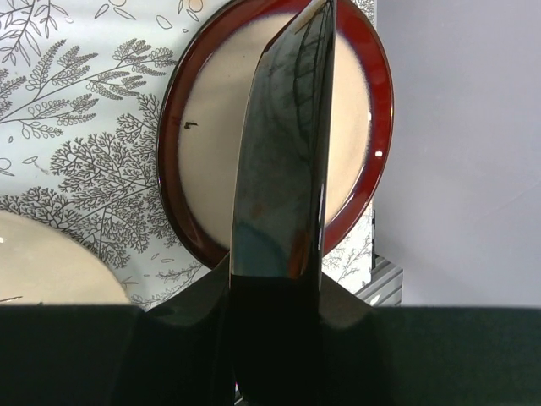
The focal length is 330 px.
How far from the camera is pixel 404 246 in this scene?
0.40m

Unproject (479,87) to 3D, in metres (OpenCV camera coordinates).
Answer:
(0.164, -0.094, 0.258)

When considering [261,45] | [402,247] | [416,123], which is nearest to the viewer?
[261,45]

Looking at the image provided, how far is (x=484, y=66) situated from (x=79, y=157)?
0.938 ft

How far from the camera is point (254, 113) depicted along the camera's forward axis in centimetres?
9.4

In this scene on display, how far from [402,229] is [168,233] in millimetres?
281

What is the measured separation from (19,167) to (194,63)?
102 mm

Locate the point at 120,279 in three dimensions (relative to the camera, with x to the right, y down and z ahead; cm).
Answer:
(-9.6, 4.6, 21.1)

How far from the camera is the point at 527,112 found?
24.1 cm

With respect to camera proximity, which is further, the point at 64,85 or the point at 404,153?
the point at 404,153

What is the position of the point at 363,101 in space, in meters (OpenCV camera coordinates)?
(0.073, -0.083, 0.260)

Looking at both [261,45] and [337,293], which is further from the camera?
[261,45]

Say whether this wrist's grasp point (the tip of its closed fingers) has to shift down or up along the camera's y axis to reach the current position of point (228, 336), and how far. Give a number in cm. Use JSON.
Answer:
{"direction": "down", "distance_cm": 1.8}

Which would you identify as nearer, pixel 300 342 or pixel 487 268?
pixel 300 342

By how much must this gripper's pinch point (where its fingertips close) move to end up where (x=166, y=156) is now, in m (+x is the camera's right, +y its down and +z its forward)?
(-0.058, -0.048, 0.038)

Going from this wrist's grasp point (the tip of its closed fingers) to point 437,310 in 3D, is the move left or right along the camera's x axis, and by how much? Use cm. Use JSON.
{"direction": "right", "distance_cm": 1.9}

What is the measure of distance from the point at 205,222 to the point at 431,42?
0.23 m

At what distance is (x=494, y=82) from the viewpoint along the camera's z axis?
0.818 feet

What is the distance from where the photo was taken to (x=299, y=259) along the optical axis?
83 millimetres

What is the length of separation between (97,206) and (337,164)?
174 mm

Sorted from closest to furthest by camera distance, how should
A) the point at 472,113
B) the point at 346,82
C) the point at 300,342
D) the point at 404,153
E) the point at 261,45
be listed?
the point at 300,342, the point at 261,45, the point at 346,82, the point at 472,113, the point at 404,153

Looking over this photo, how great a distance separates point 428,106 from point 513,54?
7.3 centimetres

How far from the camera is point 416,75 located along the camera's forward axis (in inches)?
11.55

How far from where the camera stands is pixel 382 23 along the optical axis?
29.2 centimetres

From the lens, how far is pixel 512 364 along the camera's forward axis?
3.1 cm

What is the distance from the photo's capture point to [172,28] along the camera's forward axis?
0.18 m

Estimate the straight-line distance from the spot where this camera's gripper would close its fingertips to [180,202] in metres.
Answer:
0.08
